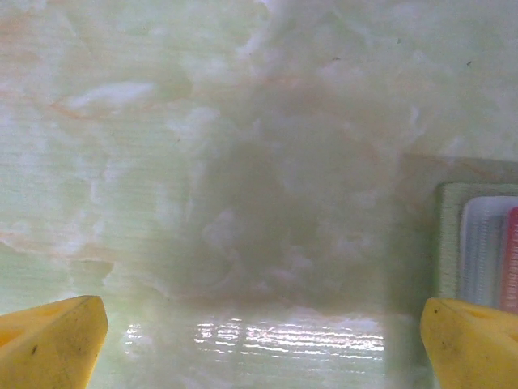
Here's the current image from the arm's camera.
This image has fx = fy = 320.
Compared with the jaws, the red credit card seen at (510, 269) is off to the right.
